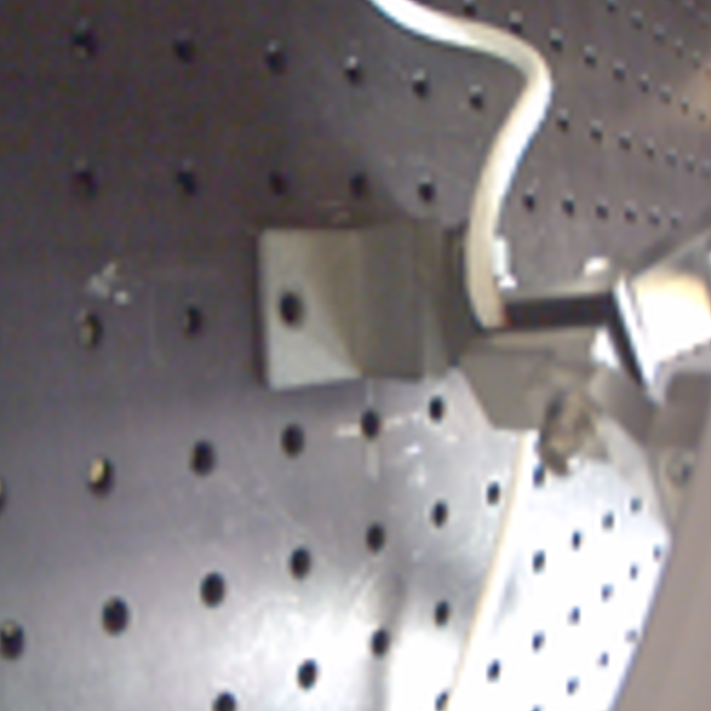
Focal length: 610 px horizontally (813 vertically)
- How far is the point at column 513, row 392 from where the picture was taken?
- 5.3 inches.
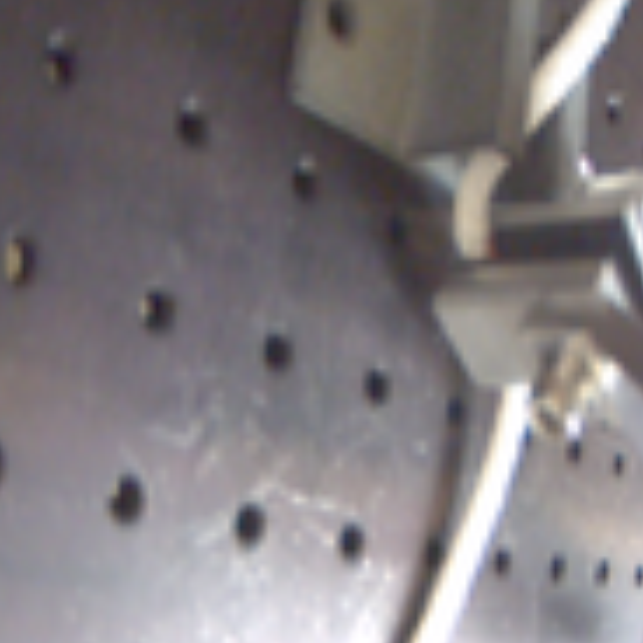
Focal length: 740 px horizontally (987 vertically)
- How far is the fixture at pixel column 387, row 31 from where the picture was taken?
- 5.5 inches.
